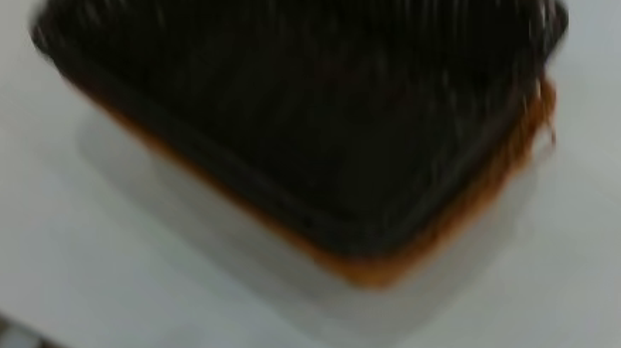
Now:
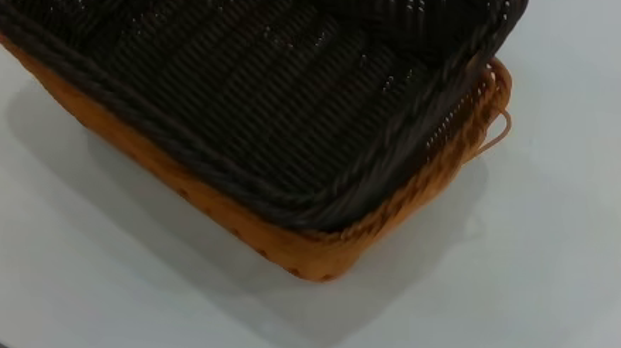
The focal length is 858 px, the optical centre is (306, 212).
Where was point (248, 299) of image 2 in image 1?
[308, 311]
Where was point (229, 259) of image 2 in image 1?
[290, 273]
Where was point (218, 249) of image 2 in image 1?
[279, 264]
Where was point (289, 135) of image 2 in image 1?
[340, 154]
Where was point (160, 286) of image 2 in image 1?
[228, 301]
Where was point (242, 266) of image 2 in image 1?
[302, 280]
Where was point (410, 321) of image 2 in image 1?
[460, 328]
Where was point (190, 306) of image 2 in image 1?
[256, 319]
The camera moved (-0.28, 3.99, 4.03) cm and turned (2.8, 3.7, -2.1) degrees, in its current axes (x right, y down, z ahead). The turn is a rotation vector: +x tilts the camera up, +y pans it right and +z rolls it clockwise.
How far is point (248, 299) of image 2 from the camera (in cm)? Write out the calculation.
In image 1: (308, 311)
Lens distortion: small
With the camera's turn undone = (308, 311) rotated by (-2.8, -3.7, 2.1) degrees = (248, 353)
Parallax in y = 353 - 299 = 54 px
Pixels from centre = 353 - 212 = 141 px
Depth = (focal length × move down - pixels from centre × move ahead) / parallax = (858 × 3.99 - 141 × 4.03) / 54 = (3423.42 - 568.23) / 54 = 2855.19 / 54 = 52.9 cm
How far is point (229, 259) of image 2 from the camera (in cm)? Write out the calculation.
In image 1: (290, 273)
Lens distortion: small
With the camera's turn undone = (290, 273) rotated by (-2.8, -3.7, 2.1) degrees = (231, 314)
Parallax in y = 314 - 259 = 55 px
Pixels from centre = 314 - 212 = 102 px
Depth = (focal length × move down - pixels from centre × move ahead) / parallax = (858 × 3.99 - 102 × 4.03) / 55 = (3423.42 - 411.06) / 55 = 3012.36 / 55 = 54.8 cm
